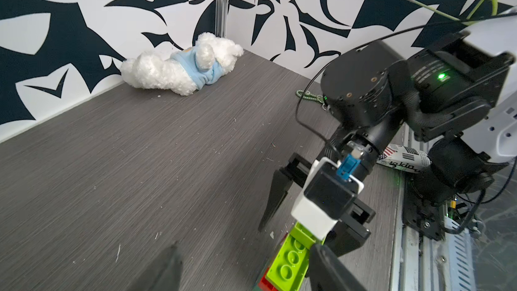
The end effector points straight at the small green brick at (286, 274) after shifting 46 mm right and 118 mm down.
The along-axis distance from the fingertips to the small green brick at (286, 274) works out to 68 mm.
